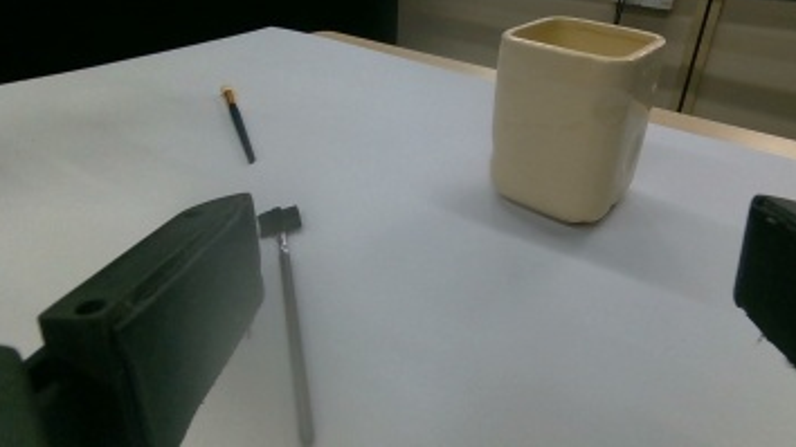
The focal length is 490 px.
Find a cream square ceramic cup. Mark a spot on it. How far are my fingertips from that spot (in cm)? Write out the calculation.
Where the fingertips would meet: pixel (491, 213), depth ~ 11.2 cm
Cream square ceramic cup: pixel (579, 66), depth ~ 25.7 cm
Forward = object depth - fingertip depth = 25.7 - 11.2 = 14.5 cm
Right of the fingertips ~ 5.8 cm
Down from the fingertips ~ -6.7 cm
Total distance = sqrt(forward**2 + right**2 + down**2) = sqrt(14.5**2 + 5.8**2 + (-6.7)**2) = 17.0 cm
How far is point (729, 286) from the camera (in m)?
0.26
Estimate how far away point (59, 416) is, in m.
0.05
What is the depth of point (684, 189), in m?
0.35
